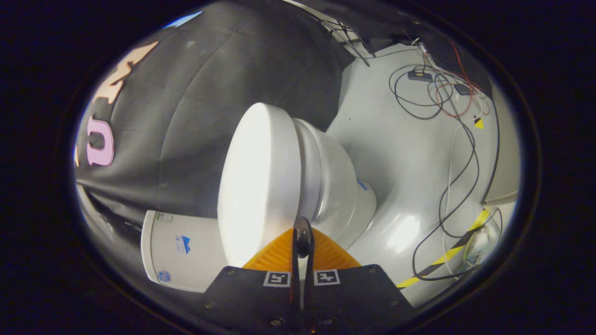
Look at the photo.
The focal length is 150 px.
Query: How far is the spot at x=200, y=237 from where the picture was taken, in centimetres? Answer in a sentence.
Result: That's 39.5 centimeters.
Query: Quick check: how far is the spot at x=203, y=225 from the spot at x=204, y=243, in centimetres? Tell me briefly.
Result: ~8.6 centimeters
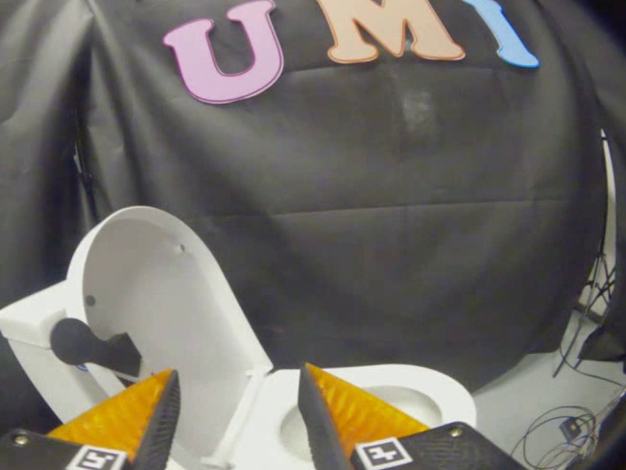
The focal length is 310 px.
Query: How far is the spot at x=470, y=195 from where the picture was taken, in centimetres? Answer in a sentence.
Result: That's 66.9 centimeters.
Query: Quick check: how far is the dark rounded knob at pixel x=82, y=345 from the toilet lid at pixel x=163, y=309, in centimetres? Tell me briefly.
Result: ~20.5 centimeters
